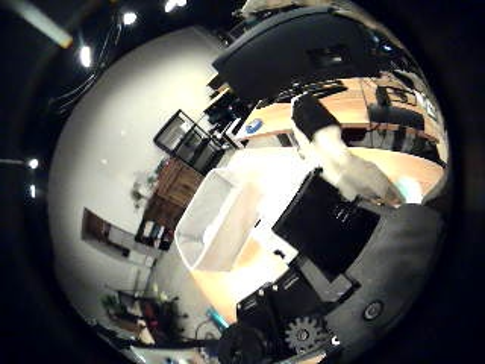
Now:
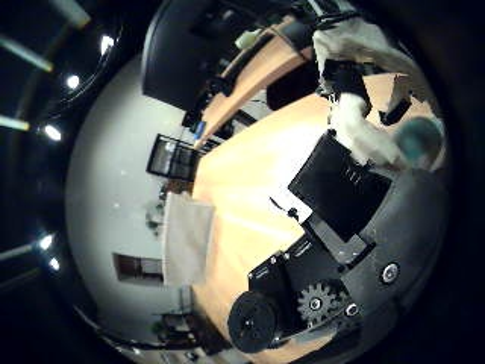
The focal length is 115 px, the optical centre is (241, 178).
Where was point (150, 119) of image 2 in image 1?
[177, 92]
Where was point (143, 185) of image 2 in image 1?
[141, 152]
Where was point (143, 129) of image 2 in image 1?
[163, 99]
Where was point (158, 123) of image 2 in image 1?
[182, 100]
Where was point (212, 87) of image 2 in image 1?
[273, 95]
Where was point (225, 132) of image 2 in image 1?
hidden
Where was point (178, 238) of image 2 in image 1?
[236, 216]
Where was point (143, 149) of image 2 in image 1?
[158, 117]
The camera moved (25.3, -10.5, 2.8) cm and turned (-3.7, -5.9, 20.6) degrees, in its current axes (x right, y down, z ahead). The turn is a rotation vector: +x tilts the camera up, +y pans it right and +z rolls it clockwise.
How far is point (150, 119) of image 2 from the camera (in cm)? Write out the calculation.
Same point in image 1: (177, 92)
Lens distortion: too large to triangulate
Estimated depth: about 214.3 cm
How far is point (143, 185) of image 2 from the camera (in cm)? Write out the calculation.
Same point in image 1: (141, 152)
Lens distortion: too large to triangulate
Estimated depth: about 203.8 cm
